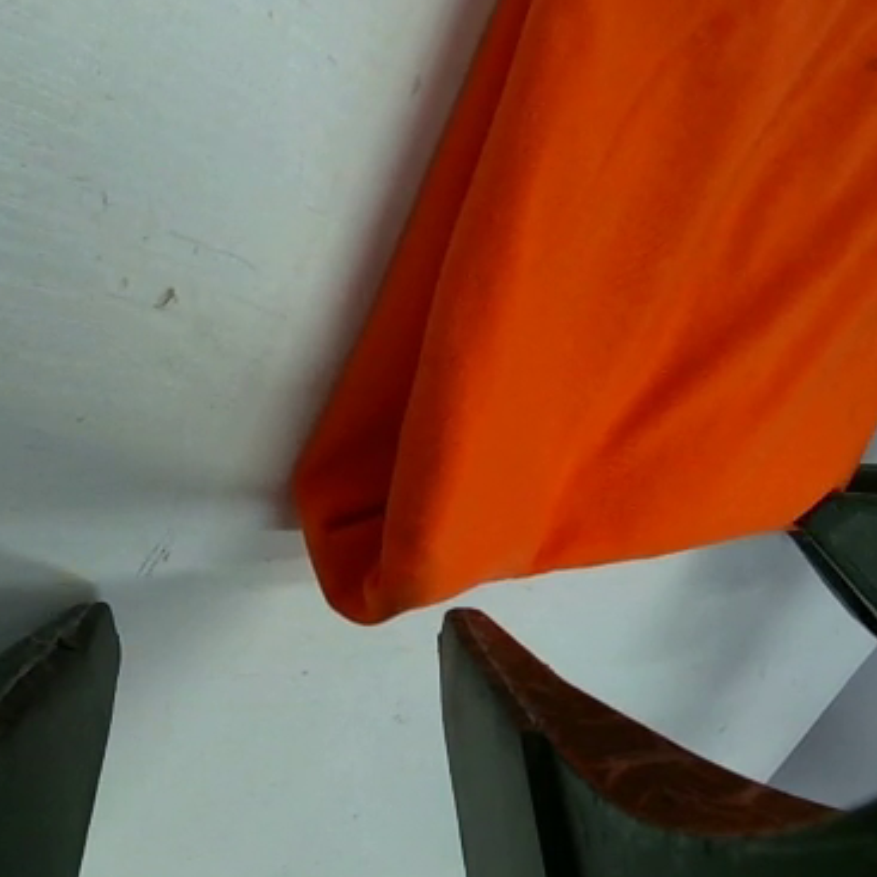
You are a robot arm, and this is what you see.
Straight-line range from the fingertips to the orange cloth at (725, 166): 10.9 centimetres.
